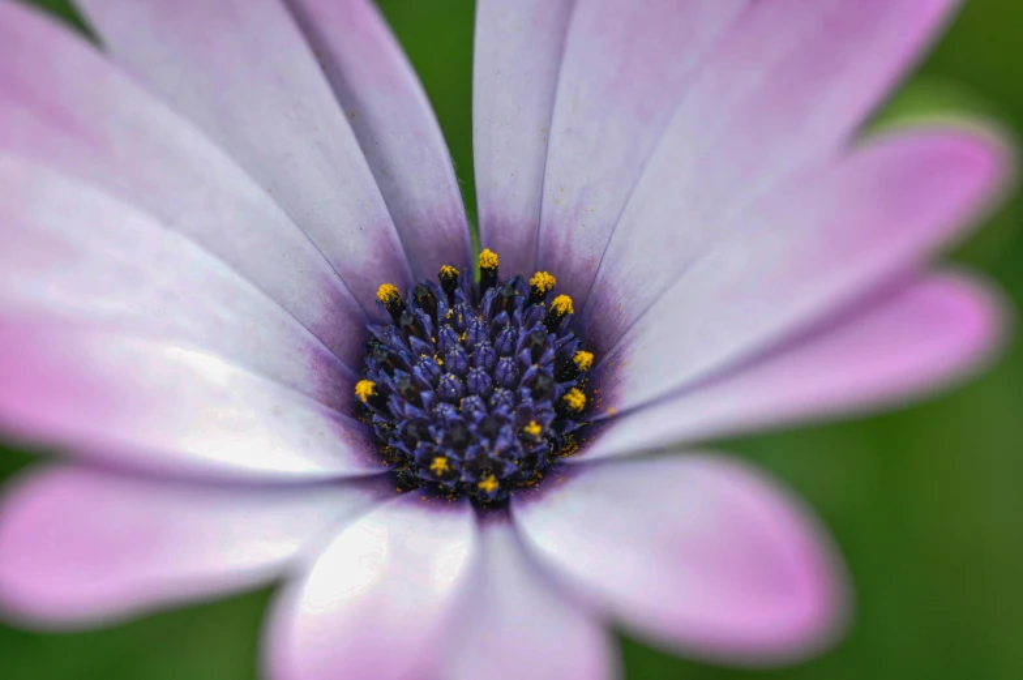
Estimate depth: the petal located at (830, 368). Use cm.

8.7 cm

